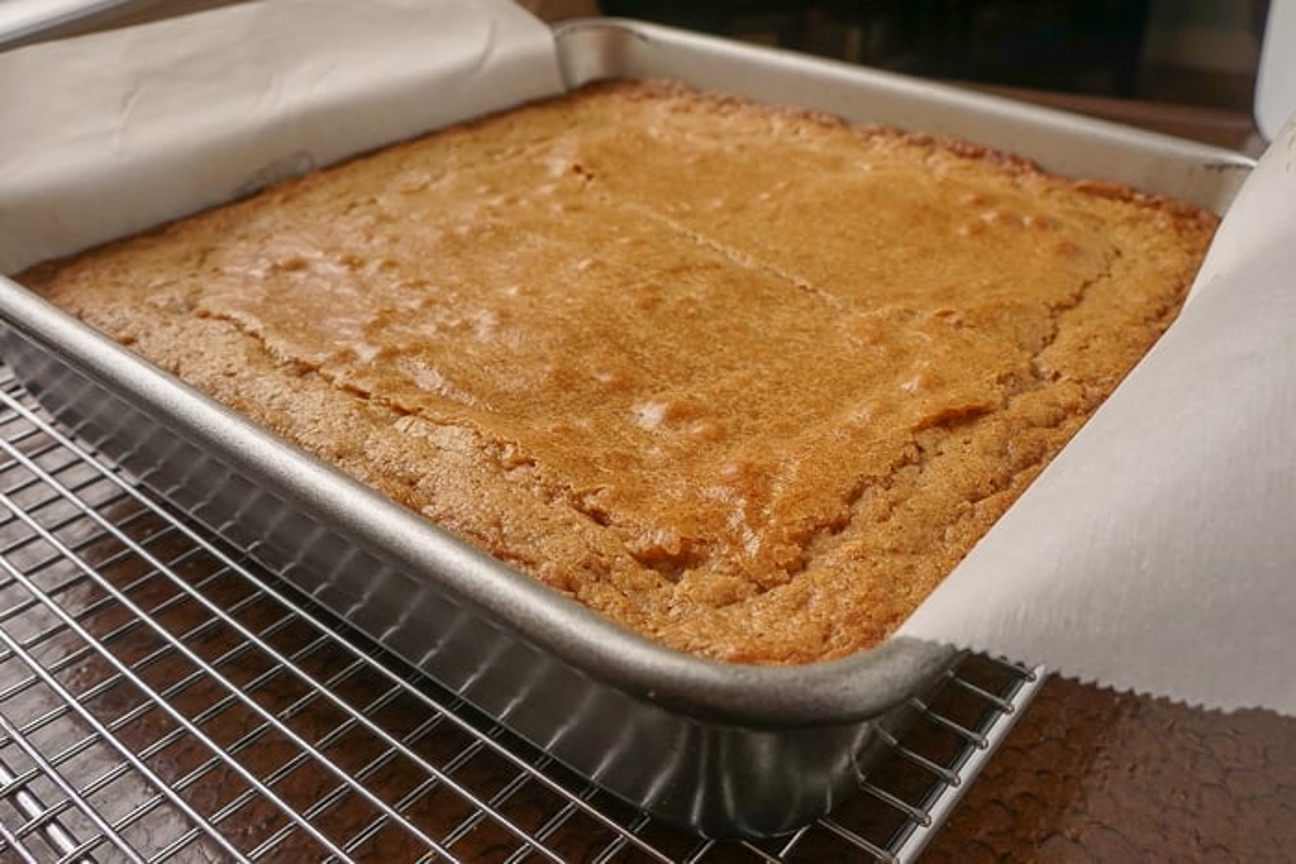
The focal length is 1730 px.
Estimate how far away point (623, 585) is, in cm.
32.5
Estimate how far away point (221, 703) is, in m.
0.330
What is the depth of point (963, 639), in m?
0.280
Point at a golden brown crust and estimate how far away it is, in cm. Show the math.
Position in the image: (671, 350)
Edges: (23, 276), (1124, 369)
Span in pixels = √((1124 - 23)² + (369 - 276)²) = 1105 px
True span ≈ 25.0 cm
Distance from the camera = focal length × true span / span in pixels = 1730 × 25.0 / 1105 = 39.1 cm
